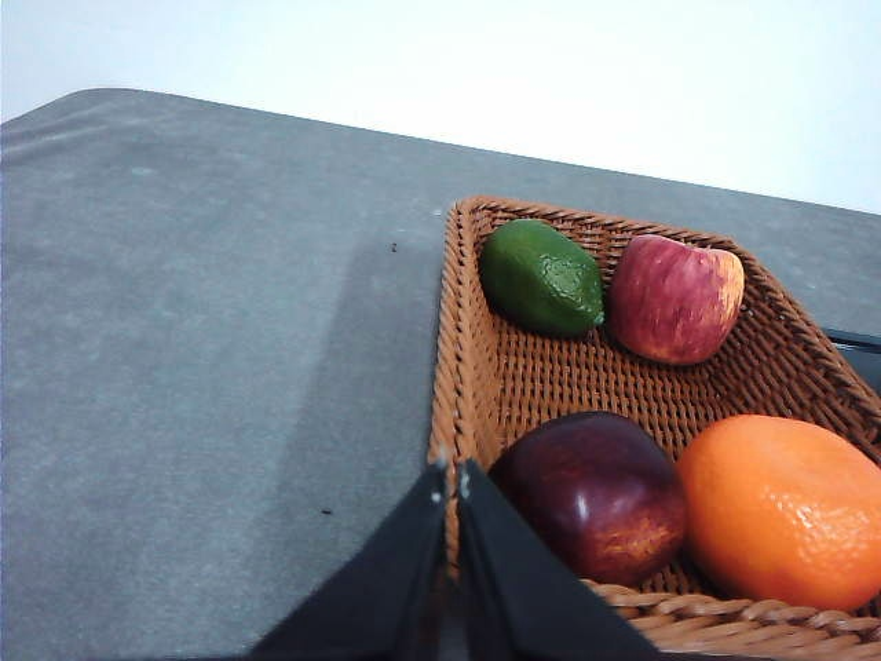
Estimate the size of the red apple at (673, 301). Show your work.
True size ≈ 6.8 cm
Endpoints: (610, 288), (737, 315)
Apparent size = √((737 - 610)² + (315 - 288)²) = 130 px
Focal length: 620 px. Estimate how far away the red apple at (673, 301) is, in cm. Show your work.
Distance from the camera = focal length × true size / apparent size = 620 × 6.8 / 130 = 32.4 cm
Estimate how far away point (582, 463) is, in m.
0.20
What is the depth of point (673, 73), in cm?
66.6
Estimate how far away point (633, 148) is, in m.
0.71
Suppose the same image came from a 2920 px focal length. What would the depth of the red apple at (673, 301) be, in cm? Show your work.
Distance from the camera = focal length × true size / apparent size = 2920 × 6.8 / 130 = 152.7 cm
